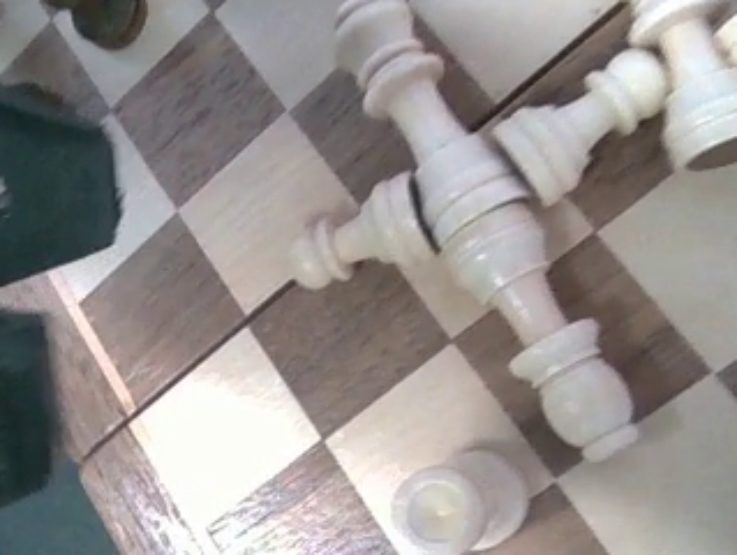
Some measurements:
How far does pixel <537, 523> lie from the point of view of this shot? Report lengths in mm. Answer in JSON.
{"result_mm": 155}
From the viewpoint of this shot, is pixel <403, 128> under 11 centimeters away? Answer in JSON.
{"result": false}
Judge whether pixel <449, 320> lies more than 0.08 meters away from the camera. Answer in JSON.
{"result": true}
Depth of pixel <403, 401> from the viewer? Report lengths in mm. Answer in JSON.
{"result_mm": 165}
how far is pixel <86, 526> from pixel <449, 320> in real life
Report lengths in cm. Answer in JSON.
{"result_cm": 11.0}
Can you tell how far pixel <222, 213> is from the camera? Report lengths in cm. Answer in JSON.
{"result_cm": 18.3}
